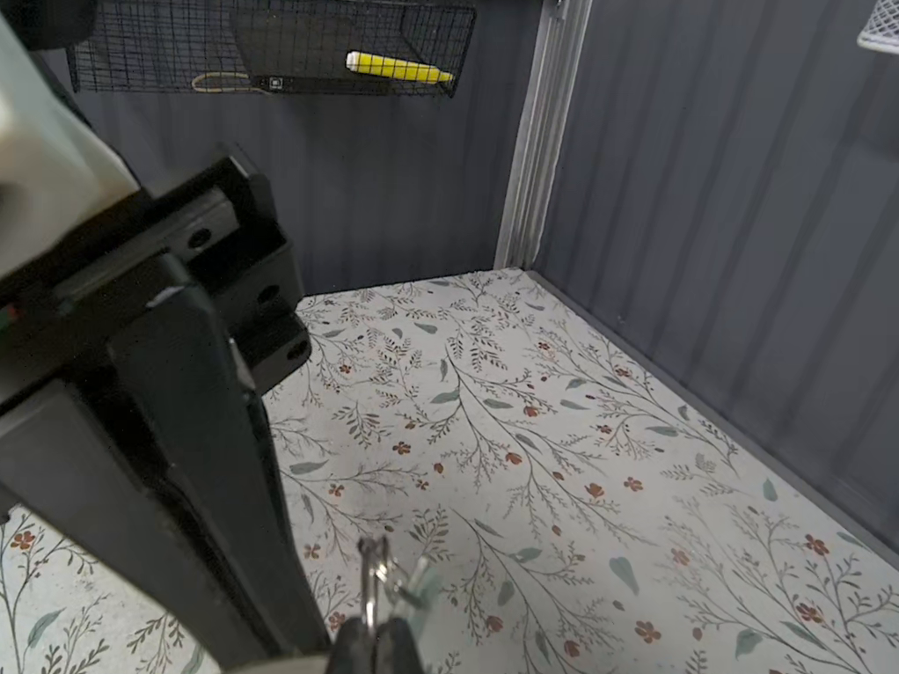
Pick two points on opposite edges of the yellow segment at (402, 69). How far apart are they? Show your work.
True span ≈ 11.1 cm
Edges: (345, 59), (451, 78)
Span in pixels = √((451 − 345)² + (78 − 59)²) = 108 px
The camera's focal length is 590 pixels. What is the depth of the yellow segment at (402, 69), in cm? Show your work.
Depth = focal length × true span / span in pixels = 590 × 11.1 / 108 = 60.6 cm
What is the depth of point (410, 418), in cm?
59.5
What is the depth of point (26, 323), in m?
0.116
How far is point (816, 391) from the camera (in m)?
0.568
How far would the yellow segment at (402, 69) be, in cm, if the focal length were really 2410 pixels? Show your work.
Depth = focal length × true span / span in pixels = 2410 × 11.1 / 108 = 247.7 cm
